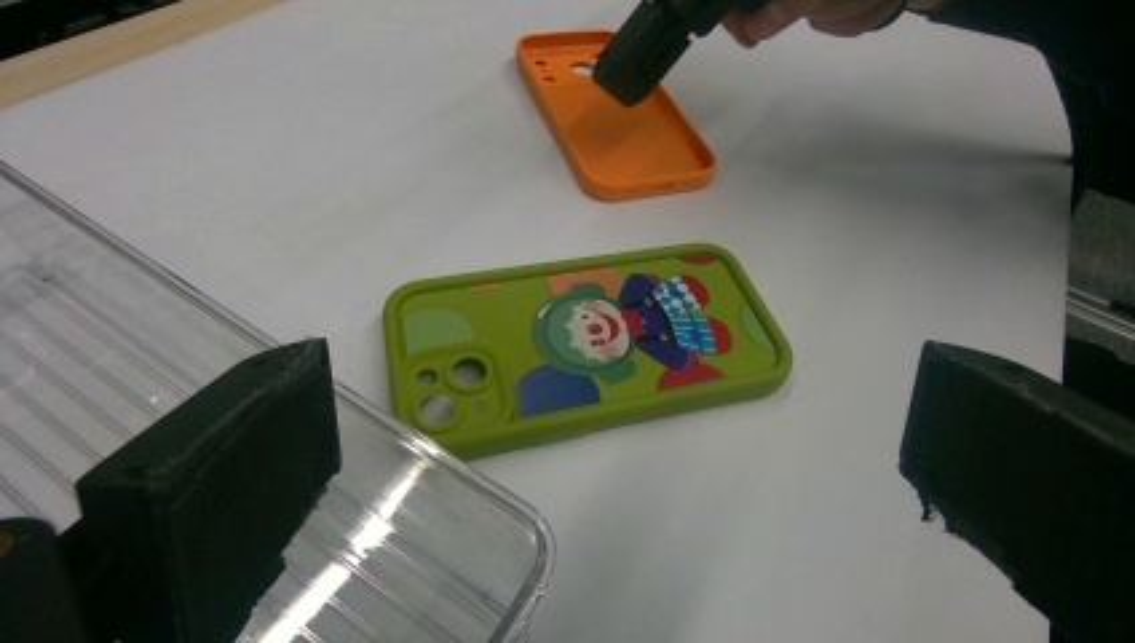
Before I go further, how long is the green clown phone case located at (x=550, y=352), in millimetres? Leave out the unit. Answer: 149
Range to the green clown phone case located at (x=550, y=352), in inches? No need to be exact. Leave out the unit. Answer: 9
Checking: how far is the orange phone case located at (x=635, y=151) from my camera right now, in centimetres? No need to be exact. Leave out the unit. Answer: 32
